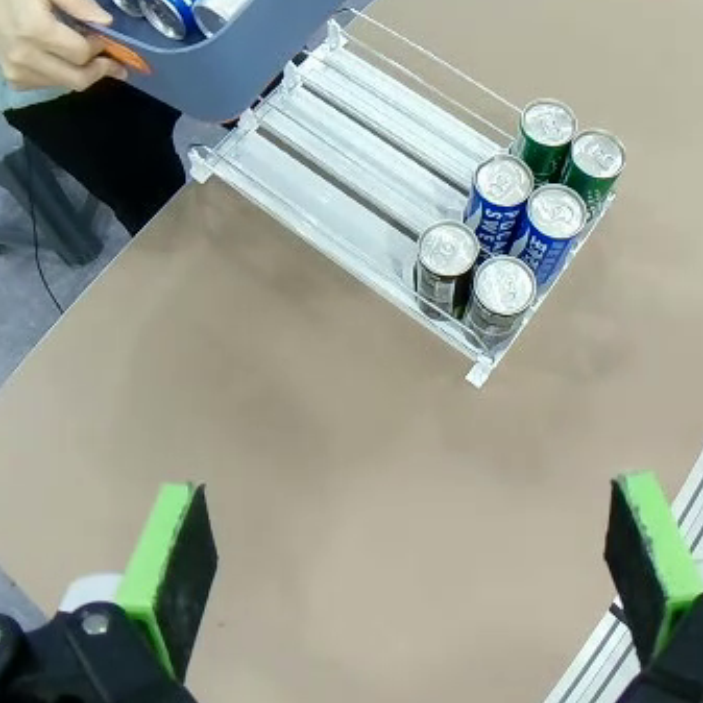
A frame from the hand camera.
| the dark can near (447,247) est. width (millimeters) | 45 |
